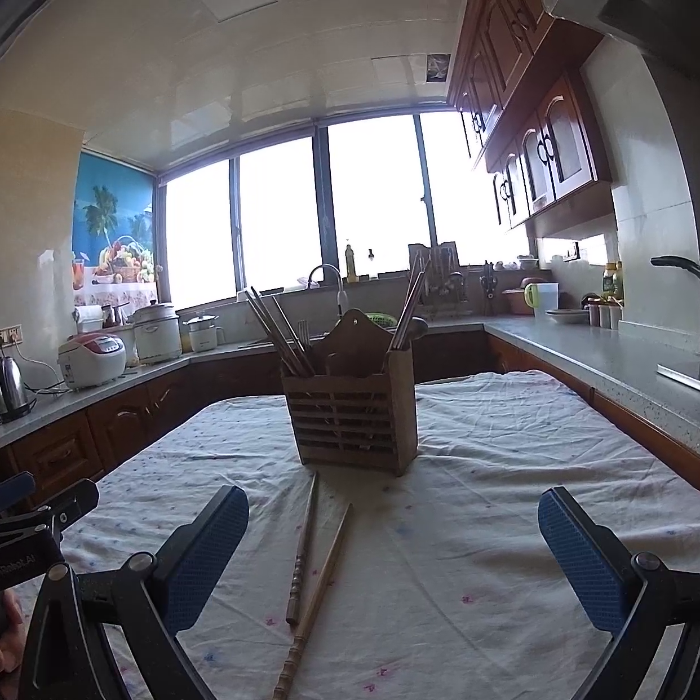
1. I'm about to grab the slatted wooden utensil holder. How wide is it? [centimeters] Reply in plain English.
15.7 cm
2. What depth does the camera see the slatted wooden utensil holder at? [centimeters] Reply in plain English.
Close to 38.8 cm.
